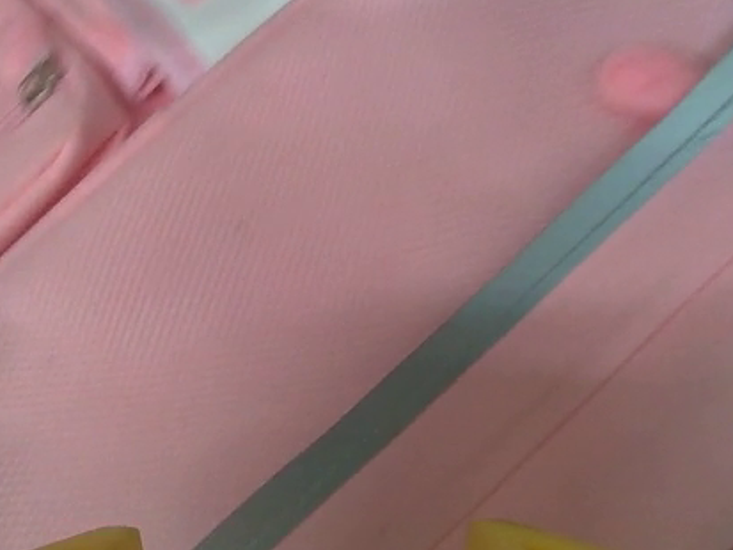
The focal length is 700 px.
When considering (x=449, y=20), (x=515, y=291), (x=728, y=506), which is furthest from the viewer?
(x=449, y=20)

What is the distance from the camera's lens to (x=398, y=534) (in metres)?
0.128

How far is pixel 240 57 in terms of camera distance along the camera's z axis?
0.176 m

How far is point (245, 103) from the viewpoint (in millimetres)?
170

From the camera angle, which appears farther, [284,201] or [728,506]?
[284,201]

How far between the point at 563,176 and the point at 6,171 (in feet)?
0.473

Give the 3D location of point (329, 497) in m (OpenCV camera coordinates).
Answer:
(-0.007, 0.043, 0.133)

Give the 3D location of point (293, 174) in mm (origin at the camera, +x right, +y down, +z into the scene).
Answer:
(-17, -23, 161)

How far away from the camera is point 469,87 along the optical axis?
0.161 m

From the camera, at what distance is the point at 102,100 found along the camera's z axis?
18.9 centimetres

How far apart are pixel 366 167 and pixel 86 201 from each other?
0.070 m

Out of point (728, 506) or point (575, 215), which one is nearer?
point (728, 506)

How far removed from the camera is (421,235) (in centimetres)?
15.0

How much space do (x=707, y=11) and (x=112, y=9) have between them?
155 millimetres

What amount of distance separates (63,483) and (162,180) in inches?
2.87

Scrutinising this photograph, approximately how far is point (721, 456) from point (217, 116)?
0.127 metres

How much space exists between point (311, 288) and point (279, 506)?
4.5 cm

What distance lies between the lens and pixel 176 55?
0.188 meters

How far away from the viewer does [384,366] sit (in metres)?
0.141

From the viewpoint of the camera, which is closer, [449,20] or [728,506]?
[728,506]

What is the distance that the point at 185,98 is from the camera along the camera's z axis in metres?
0.174

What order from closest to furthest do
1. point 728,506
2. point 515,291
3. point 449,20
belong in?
point 728,506 < point 515,291 < point 449,20

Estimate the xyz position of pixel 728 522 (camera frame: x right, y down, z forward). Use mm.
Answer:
(58, 40, 118)
